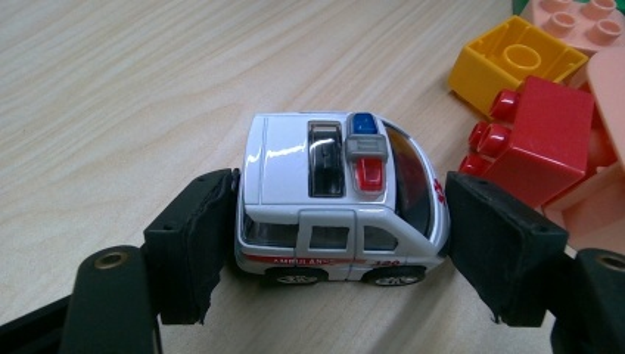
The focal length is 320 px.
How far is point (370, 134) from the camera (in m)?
0.074
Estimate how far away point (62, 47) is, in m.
0.150
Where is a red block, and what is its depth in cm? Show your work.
Location: (528, 155)
Opposite edges: (492, 115), (585, 162)
Span in pixels = √((585 - 492)² + (162 - 115)²) = 104 px
Physical span ≈ 2.9 cm
Depth = focal length × physical span / span in pixels = 320 × 2.9 / 104 = 8.9 cm
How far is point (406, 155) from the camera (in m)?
0.084
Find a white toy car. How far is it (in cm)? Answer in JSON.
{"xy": [344, 216], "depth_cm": 6.9}
